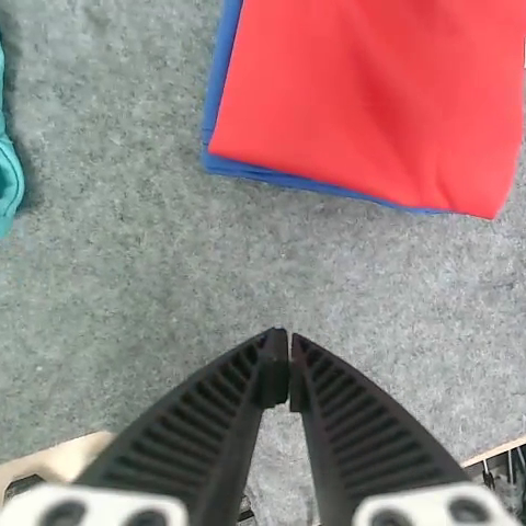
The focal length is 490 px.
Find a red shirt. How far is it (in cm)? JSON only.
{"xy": [377, 89], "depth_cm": 22.5}
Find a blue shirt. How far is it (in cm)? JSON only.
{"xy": [216, 86], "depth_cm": 22.5}
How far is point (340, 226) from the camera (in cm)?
27.2
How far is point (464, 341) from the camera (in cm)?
29.6
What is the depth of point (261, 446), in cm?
27.7
